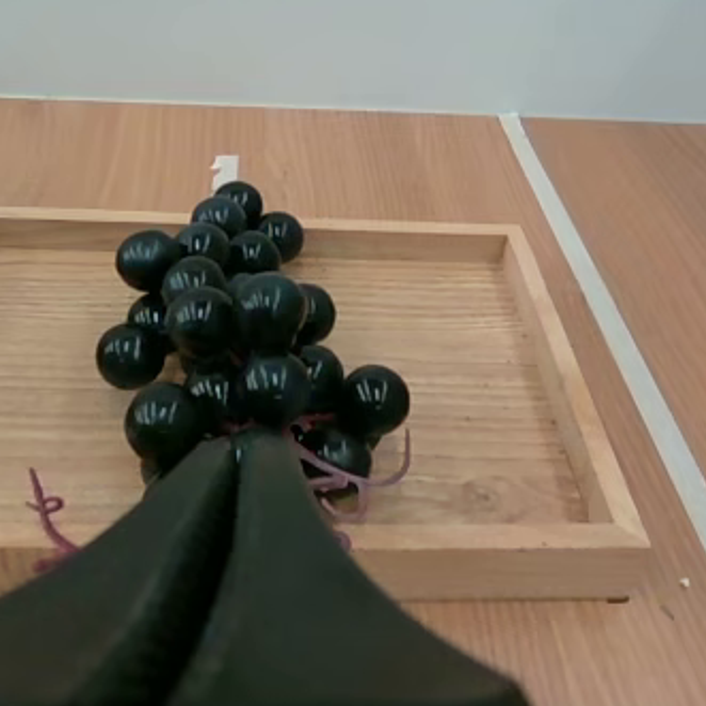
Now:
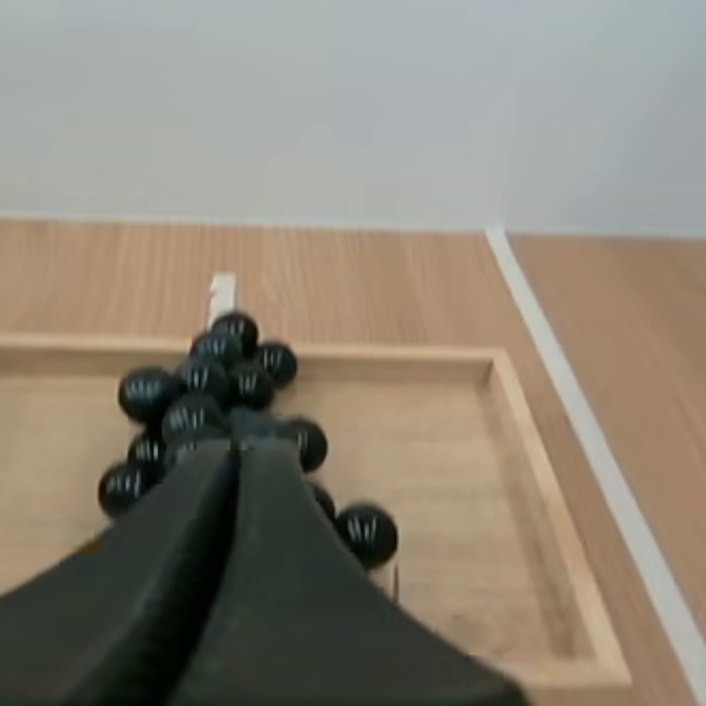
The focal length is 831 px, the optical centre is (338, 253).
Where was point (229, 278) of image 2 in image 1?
[232, 157]
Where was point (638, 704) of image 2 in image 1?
[653, 569]
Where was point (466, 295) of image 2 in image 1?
[478, 176]
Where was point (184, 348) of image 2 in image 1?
[185, 219]
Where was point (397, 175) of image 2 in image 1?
[408, 53]
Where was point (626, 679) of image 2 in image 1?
[643, 541]
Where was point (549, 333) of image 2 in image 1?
[564, 214]
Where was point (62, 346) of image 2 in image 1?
[58, 217]
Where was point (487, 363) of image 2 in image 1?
[501, 240]
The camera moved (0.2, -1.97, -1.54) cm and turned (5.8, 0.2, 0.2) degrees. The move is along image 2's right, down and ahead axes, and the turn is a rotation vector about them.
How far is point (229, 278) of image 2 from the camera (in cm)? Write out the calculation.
Same point in image 1: (232, 157)
Lens distortion: small
Corrected for the turn = (232, 157) rotated by (-5.8, -0.2, -0.2) degrees = (230, 242)
Disparity in y = 242 - 278 = -36 px
Pixels from centre = 242 - 253 = -11 px
Depth = (focal length · move down - pixels from centre · move ahead) / disparity = (831 · (-1.97) - (-11) · (-1.54)) / (-36) = (-1637.07 - 16.94) / (-36) = -1654.01 / (-36) = 45.9 cm
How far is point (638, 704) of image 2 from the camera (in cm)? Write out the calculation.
Same point in image 1: (653, 569)
Lens distortion: too large to triangulate
Depth by eye ≈ 25.5 cm
